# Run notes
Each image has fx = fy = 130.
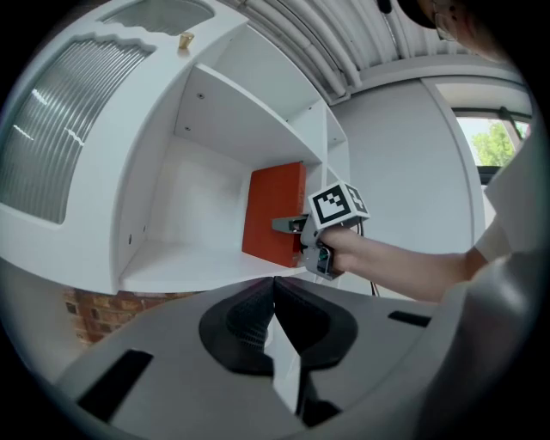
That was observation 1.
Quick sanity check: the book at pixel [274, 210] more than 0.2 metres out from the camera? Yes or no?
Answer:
Yes
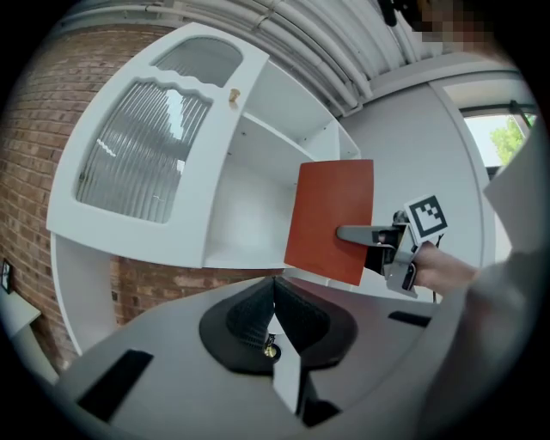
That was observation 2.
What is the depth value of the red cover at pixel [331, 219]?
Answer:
From where the picture was taken, the red cover at pixel [331, 219] is about 0.249 metres away.
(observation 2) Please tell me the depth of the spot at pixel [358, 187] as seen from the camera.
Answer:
The depth of the spot at pixel [358, 187] is 0.225 metres.
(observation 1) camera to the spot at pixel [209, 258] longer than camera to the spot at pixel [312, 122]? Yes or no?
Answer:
No
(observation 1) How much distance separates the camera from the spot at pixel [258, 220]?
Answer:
The camera sees the spot at pixel [258, 220] at a depth of 0.359 metres.
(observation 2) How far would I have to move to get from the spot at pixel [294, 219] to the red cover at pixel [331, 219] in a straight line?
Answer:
In the real scene, the spot at pixel [294, 219] and the red cover at pixel [331, 219] are separated by 0.083 metres, point to point.
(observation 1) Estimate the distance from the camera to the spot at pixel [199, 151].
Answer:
From the lens, the spot at pixel [199, 151] is about 0.336 metres away.
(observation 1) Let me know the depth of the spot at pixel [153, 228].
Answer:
The distance from the camera to the spot at pixel [153, 228] is 0.264 metres.
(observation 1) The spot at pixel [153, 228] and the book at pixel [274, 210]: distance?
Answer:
The Euclidean distance from the spot at pixel [153, 228] to the book at pixel [274, 210] measures 0.322 metres.
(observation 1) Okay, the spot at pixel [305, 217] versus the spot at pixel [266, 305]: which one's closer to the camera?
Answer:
In the depth comparison of the spot at pixel [305, 217] and the spot at pixel [266, 305], the closer one is the spot at pixel [266, 305].
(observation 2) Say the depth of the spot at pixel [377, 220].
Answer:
Relative to the camera, the spot at pixel [377, 220] sits at a depth of 0.778 metres.
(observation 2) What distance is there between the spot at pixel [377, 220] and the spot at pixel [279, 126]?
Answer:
A straight line from the spot at pixel [377, 220] to the spot at pixel [279, 126] would be 0.878 metres long.
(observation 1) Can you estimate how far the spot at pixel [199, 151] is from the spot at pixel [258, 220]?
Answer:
A straight line from the spot at pixel [258, 220] to the spot at pixel [199, 151] would be 0.275 metres long.
